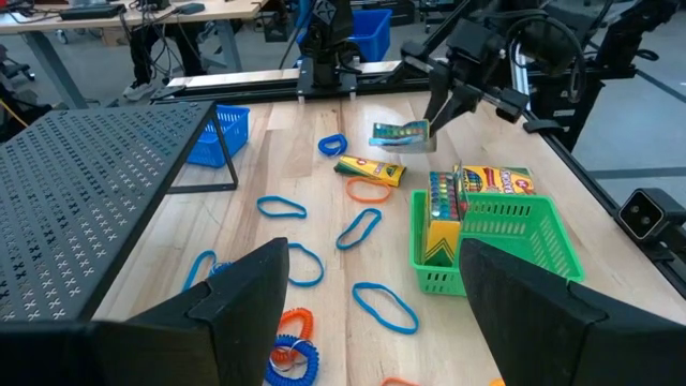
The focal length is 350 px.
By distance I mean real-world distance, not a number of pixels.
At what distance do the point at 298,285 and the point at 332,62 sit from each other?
480 millimetres

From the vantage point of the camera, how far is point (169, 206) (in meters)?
0.50

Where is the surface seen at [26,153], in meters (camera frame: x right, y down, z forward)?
(-0.333, -0.044, 0.357)

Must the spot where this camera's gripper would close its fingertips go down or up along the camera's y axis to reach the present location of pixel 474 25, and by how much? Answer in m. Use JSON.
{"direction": "up", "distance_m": 0.217}

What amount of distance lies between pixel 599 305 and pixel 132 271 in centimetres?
46.8

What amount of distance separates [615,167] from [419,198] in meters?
1.92

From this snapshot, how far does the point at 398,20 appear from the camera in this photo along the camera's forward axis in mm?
3588

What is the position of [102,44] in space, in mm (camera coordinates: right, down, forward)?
(-2618, -1629, 3691)

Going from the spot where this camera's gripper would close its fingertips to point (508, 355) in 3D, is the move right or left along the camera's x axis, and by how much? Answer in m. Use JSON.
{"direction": "right", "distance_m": 0.029}

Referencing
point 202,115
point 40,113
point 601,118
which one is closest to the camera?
point 202,115

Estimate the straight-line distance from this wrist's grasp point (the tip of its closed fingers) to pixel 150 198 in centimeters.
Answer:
24.9

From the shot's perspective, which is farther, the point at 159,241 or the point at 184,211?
the point at 184,211

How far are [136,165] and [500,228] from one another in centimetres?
39.5

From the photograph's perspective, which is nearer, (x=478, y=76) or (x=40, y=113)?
(x=478, y=76)

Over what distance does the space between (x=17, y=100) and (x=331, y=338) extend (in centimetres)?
304.3

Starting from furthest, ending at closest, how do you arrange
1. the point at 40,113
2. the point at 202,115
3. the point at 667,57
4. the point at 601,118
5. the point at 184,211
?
the point at 667,57, the point at 40,113, the point at 601,118, the point at 184,211, the point at 202,115

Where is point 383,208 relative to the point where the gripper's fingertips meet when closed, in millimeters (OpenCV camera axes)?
(40, -2, 356)

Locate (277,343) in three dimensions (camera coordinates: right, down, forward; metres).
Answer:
(-0.063, 0.135, 0.316)

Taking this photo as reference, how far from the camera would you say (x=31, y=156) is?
35.3cm

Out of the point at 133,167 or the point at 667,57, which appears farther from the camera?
the point at 667,57

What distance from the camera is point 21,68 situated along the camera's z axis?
2872 millimetres

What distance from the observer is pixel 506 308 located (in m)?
0.08

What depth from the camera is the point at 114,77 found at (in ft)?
9.90

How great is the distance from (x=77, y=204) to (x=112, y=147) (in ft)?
0.28

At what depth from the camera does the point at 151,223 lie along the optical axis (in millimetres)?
477

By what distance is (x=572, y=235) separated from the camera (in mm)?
410

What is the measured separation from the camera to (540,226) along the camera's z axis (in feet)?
1.26
